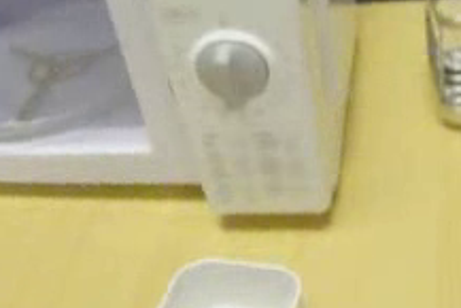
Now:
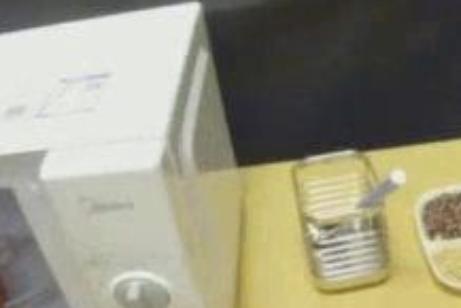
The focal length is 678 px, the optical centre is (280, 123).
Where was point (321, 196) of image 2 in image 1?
[454, 13]
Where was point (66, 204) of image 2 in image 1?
out of view
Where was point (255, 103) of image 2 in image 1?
out of view
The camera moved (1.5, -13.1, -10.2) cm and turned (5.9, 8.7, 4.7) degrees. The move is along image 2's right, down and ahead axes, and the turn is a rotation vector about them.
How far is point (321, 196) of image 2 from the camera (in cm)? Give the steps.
Same point in image 1: (454, 13)
Lens distortion: too large to triangulate
Depth ~ 66.4 cm
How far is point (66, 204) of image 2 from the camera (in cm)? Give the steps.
Same point in image 1: out of view, so can't triangulate
Depth ~ 42.7 cm
